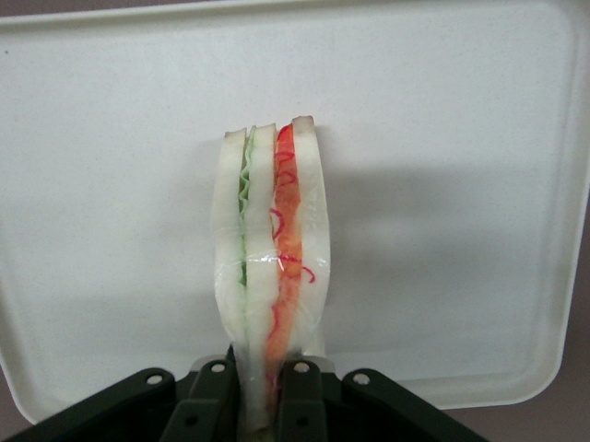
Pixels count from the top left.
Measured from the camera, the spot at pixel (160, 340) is 9.7 inches away.
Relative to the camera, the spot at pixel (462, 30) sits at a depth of 7.7 inches.
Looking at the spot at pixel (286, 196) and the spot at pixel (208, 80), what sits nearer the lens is the spot at pixel (286, 196).
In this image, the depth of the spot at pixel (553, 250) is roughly 9.1 inches.
